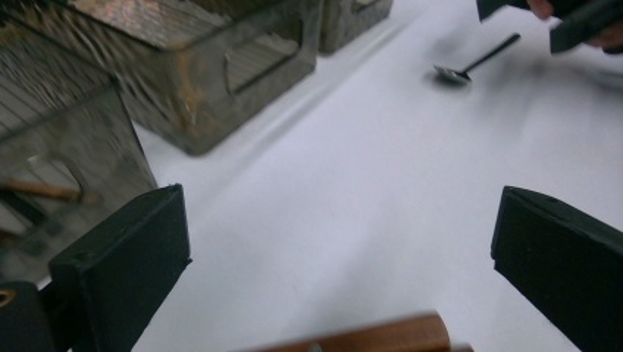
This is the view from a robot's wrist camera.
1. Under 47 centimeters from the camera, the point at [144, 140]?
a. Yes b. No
a
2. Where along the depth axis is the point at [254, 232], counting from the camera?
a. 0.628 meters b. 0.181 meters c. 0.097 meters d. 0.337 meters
b
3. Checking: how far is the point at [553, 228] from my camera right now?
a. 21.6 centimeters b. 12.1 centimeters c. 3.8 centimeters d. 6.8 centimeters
d
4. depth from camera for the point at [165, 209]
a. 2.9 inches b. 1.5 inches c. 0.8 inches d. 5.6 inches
a
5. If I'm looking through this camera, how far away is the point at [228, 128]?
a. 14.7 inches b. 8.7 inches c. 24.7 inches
b
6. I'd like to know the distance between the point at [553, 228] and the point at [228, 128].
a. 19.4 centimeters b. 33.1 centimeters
a
